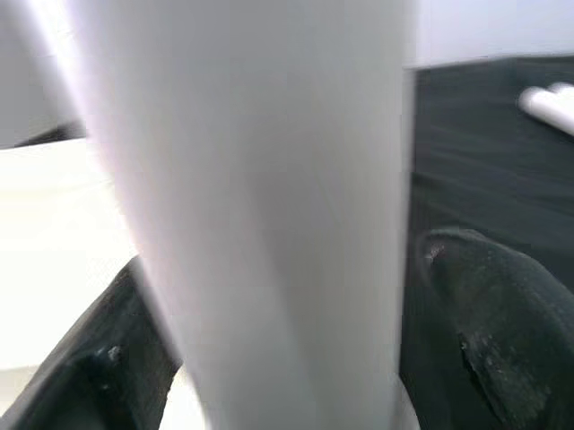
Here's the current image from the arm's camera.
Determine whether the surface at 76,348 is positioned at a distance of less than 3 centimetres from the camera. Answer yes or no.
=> No
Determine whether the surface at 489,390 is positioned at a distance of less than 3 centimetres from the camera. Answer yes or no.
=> No
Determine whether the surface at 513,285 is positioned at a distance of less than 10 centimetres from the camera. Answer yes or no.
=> Yes
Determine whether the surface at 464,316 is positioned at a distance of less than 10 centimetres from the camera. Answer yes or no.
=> Yes
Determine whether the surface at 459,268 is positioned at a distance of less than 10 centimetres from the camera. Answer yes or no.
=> Yes
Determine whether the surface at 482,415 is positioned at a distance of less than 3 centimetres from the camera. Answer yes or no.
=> No
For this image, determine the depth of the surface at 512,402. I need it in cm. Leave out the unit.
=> 6.5
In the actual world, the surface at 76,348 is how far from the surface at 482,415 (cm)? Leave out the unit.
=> 7.5
